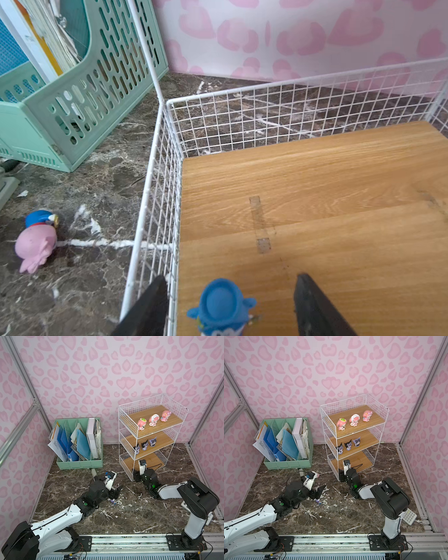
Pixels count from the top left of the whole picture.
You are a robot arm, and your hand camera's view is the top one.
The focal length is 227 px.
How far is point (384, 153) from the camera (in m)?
0.24
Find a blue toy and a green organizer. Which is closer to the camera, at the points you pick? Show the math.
Blue toy: at (222, 313), depth ~ 11.9 cm
Green organizer: at (56, 130), depth ~ 25.1 cm
Comparison: 11.9 < 25.1
Closer: blue toy
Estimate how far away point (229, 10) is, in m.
0.37
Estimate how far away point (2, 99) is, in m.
0.27
